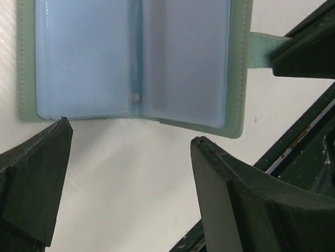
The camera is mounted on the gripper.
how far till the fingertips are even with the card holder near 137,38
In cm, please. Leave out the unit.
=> 8.2
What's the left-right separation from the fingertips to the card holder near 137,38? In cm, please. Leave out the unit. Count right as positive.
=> 0.3
